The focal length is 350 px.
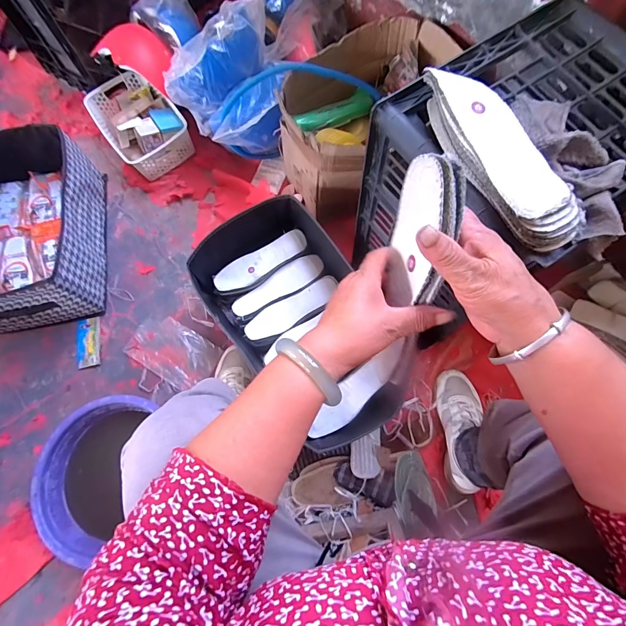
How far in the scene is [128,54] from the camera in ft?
2.933

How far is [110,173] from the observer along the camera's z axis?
1006 mm

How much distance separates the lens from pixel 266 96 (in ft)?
2.696

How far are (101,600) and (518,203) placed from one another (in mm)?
458

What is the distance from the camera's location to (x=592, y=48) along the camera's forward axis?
453 mm

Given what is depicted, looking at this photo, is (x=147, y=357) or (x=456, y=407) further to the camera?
(x=147, y=357)

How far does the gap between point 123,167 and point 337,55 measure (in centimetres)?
65.4

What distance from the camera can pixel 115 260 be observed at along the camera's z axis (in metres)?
0.905

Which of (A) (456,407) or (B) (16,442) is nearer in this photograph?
(A) (456,407)

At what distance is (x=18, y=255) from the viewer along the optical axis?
2.800 feet

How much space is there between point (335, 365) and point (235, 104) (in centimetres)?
77.3

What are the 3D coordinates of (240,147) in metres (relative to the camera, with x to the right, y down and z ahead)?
(-0.185, -0.423, 0.888)

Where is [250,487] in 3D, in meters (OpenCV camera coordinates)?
(-0.047, 0.130, 0.260)

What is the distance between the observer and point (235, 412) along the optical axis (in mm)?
278

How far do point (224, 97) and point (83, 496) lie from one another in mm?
926

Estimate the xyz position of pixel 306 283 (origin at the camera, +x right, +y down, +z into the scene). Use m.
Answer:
(-0.015, -0.067, 0.801)

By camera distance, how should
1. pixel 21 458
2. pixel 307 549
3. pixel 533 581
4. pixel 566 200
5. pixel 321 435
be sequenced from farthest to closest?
1. pixel 21 458
2. pixel 321 435
3. pixel 307 549
4. pixel 566 200
5. pixel 533 581

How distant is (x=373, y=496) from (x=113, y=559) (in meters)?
0.579

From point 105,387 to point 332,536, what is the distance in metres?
0.603

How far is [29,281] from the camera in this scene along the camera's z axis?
0.833m

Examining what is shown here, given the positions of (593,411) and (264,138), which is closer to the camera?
(593,411)

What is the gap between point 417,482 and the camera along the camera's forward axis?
2.255 feet

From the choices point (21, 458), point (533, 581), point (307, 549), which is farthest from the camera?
point (21, 458)
